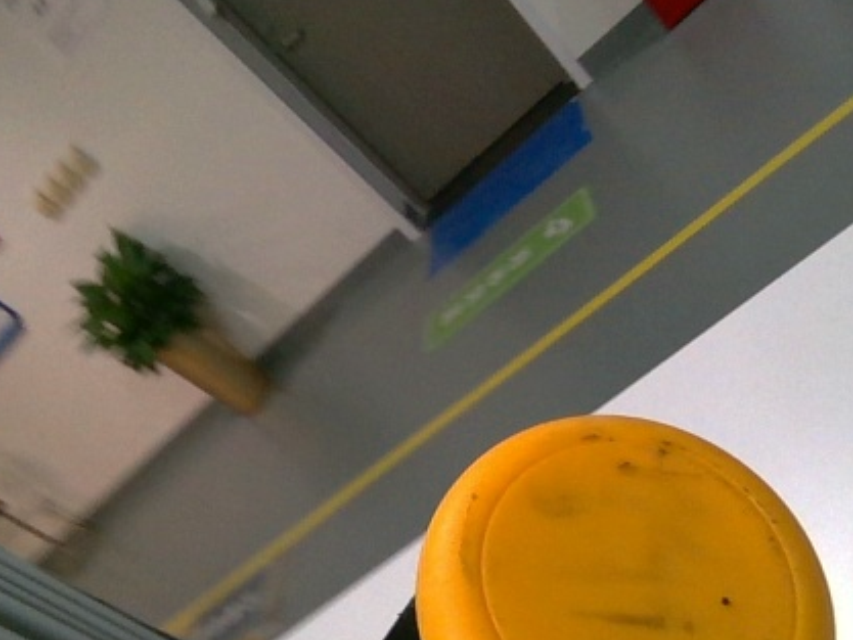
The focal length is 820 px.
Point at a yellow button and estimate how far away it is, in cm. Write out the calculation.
Position in the image: (624, 606)
Edge pixels: (420, 617), (831, 617)
Size in pixels = 831 - 420 = 411 px
Physical size ≈ 3.6 cm
Distance from the camera = focal length · physical size / size in pixels = 820 · 3.6 / 411 = 7.2 cm
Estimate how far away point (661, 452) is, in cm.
7.7
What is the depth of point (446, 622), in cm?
6.7
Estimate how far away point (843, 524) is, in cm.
33.5
